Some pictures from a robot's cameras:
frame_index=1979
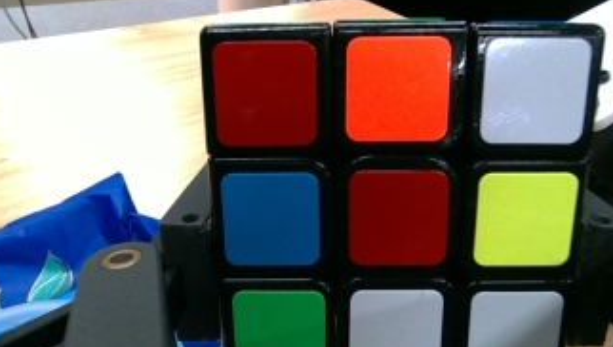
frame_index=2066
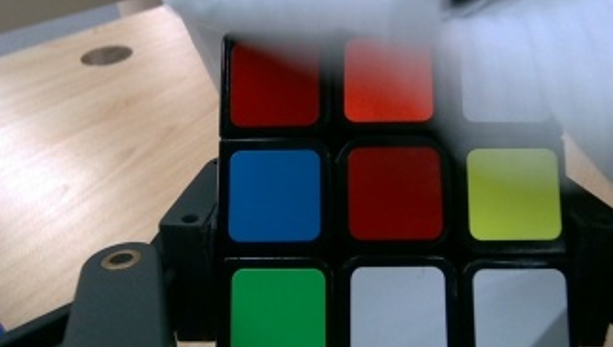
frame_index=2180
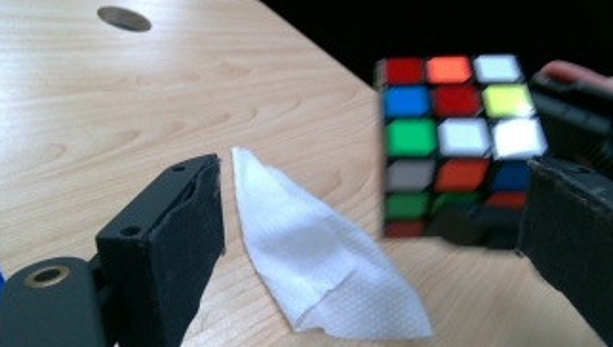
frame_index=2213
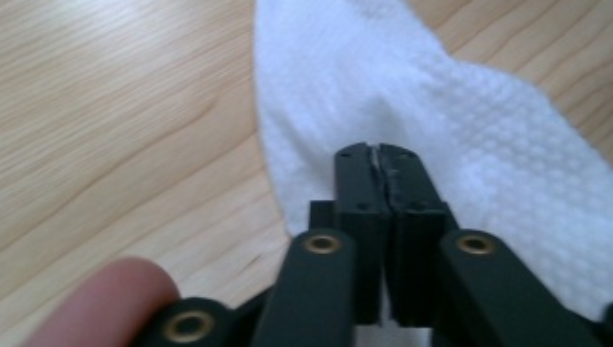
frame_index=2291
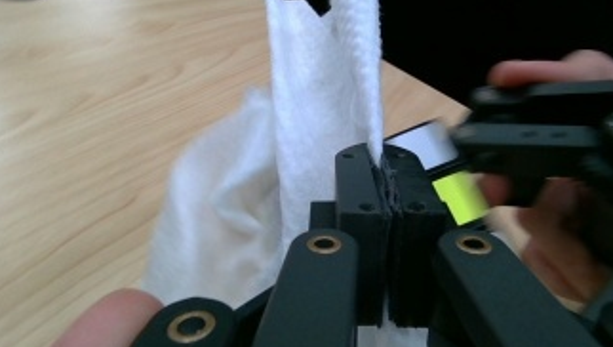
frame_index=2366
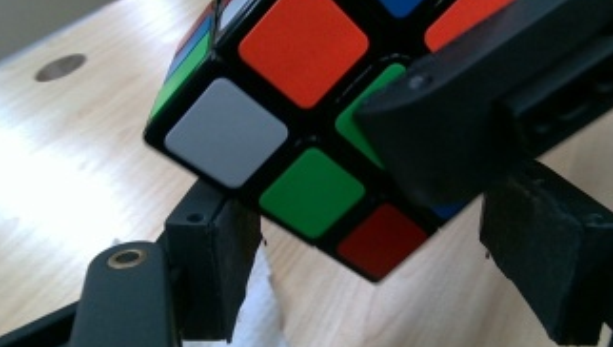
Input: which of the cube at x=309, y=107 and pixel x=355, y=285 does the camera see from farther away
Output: pixel x=355, y=285
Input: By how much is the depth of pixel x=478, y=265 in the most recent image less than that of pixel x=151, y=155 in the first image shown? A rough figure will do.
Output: 12 centimetres
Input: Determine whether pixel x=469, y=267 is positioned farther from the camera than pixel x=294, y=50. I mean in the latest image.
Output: yes
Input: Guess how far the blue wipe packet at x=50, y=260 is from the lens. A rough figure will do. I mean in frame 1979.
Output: about 18 centimetres
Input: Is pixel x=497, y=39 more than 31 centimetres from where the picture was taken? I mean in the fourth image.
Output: no
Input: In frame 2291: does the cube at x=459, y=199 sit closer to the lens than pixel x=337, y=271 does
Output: no
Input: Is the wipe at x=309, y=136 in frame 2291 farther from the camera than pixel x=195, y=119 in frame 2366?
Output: yes
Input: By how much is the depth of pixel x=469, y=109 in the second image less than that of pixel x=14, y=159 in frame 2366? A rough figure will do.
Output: 24 centimetres
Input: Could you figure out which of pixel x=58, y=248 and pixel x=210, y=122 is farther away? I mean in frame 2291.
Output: pixel x=210, y=122
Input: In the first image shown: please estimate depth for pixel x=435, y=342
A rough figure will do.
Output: about 7 centimetres
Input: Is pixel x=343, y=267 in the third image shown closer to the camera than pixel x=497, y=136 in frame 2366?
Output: no
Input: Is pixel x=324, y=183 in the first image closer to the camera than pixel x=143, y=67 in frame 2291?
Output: yes
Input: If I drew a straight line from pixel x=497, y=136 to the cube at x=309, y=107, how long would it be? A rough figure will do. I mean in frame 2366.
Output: about 4 centimetres
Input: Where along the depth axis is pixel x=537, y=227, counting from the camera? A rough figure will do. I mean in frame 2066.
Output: about 7 centimetres
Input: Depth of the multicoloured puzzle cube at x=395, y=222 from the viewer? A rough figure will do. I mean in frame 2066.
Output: about 7 centimetres
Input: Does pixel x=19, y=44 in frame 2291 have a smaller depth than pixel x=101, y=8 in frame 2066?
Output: yes
